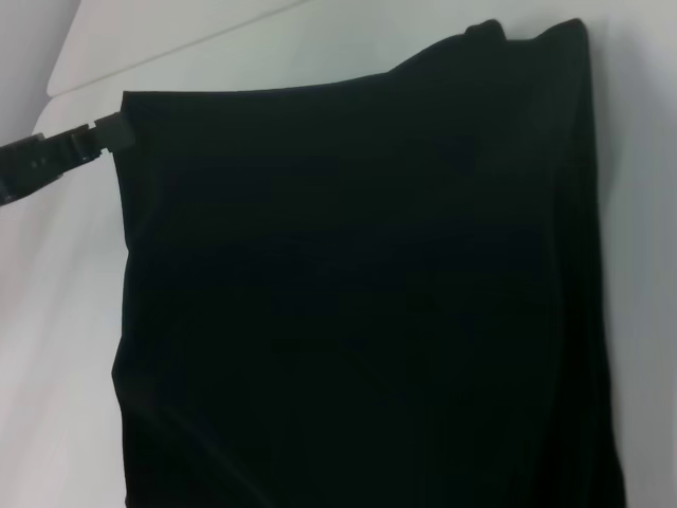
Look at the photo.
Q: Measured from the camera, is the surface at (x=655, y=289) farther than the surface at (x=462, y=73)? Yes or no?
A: No
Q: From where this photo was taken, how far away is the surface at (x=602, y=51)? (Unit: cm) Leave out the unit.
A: 27.8
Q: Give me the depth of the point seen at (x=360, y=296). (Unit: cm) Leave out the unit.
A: 29.4
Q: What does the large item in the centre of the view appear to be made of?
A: Fabric, apparently
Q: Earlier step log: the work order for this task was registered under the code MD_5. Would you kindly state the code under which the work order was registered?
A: The work order was registered under the code MD_5.
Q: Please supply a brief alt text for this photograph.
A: Gripper at the corner of dark material
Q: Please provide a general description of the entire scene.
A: A large piece of very dark, soft-looking material lies on a pale, smooth surface. A dark gripper finger enters from the left and its tip meets the material near its upper left corner. A thin seam or edge line crosses the pale surface near the top.
